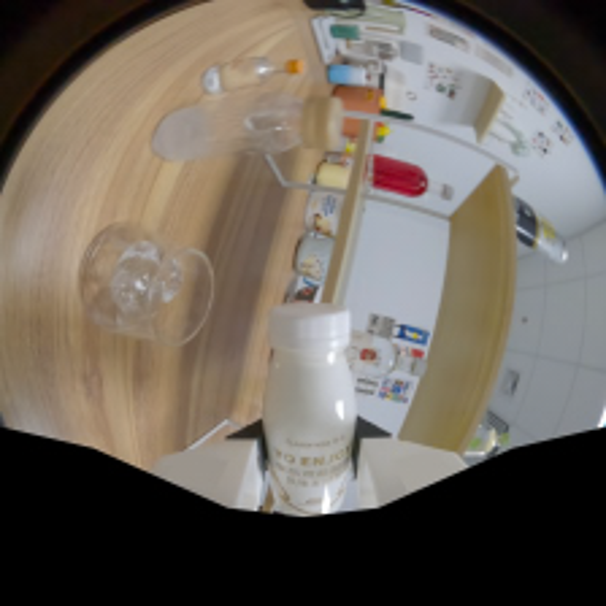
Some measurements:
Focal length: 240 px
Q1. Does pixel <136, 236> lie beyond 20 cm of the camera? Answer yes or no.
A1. no

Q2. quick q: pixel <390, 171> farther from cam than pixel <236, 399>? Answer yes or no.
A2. no

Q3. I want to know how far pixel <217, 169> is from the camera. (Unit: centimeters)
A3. ~22.6 cm

